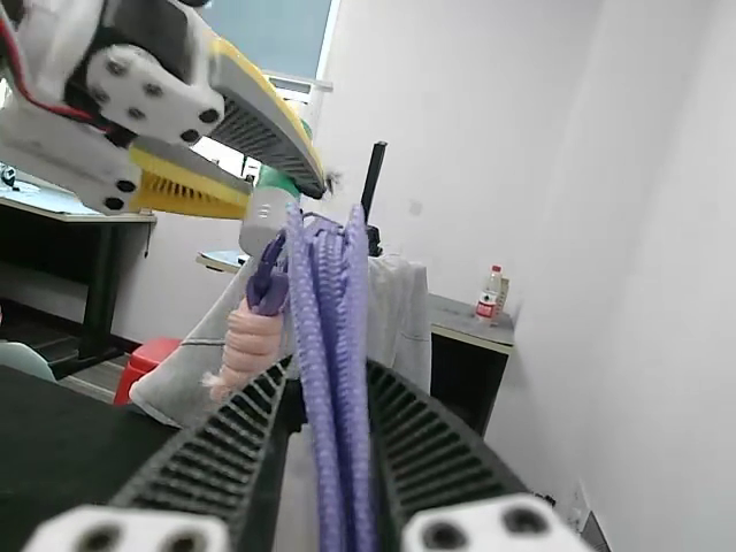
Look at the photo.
### So how far away from us is the point at (676, 128) in this picture (metres)? No need to be exact. Tell me briefly.
Roughly 1.2 meters.

### What's the camera's distance to the point at (357, 61) (metres)? No need to be exact. Tell me briefly.
About 2.0 meters from the camera.

### Tell me the distance from the viewpoint to the point at (645, 453). I need it in metres. No need to be exact. Tell me briefly.
I'd estimate 1.0 meters.

### camera to the point at (691, 52) distance pls
I need it in metres. No need to be exact. Tell me briefly.
1.2 meters.

### Quick one: the point at (569, 436) or the point at (452, 110), which is farther out from the camera? Tell me briefly.
The point at (452, 110).

### How far from the camera would you say the point at (380, 136) is (metres)? No need to be exact. Tell me briefly.
The point at (380, 136) sits about 1.9 meters away.

